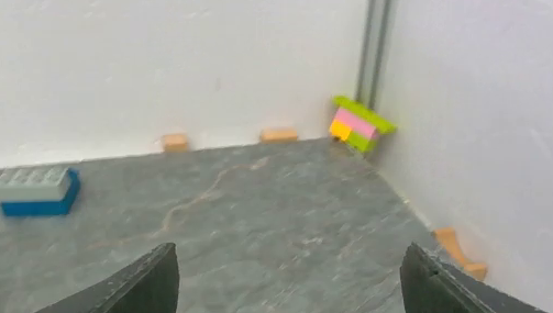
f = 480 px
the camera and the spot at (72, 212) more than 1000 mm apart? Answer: No
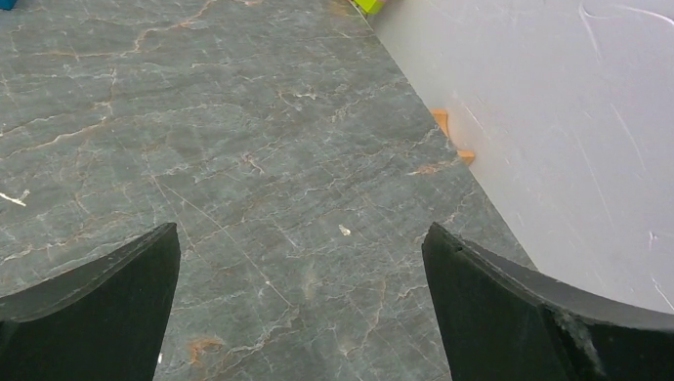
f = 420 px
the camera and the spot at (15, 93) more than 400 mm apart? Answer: No
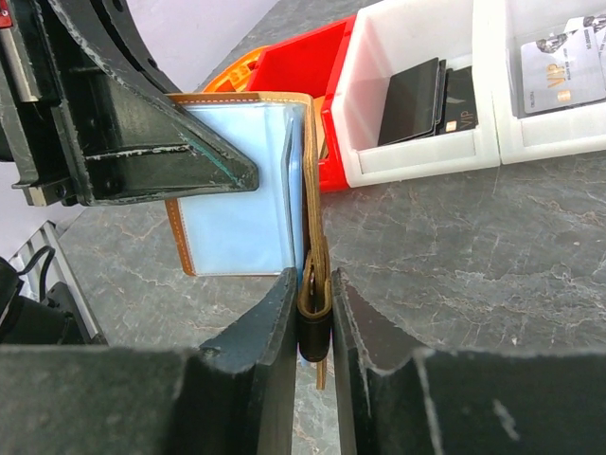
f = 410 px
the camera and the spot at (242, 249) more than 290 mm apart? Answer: No
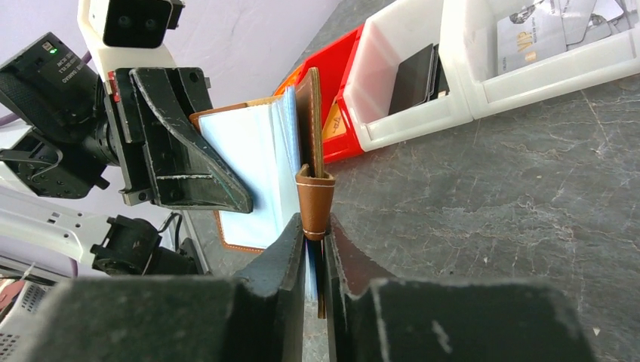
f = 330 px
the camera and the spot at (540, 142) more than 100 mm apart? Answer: Yes
